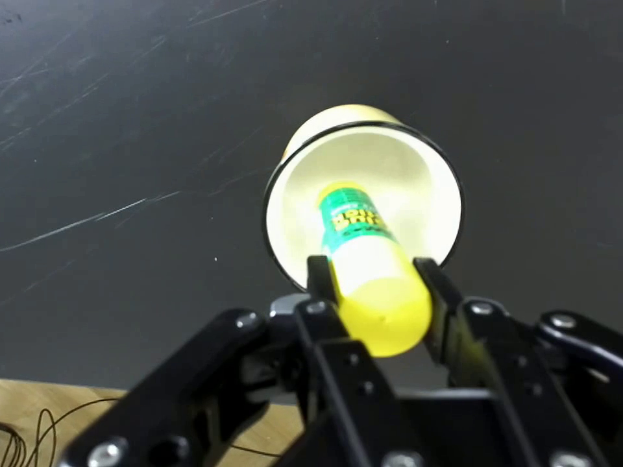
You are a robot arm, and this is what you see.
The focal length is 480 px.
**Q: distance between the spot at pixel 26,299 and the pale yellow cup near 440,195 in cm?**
about 30.8 centimetres

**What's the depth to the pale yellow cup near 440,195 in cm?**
about 24.4 centimetres

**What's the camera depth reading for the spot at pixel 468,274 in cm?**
about 34.5 centimetres

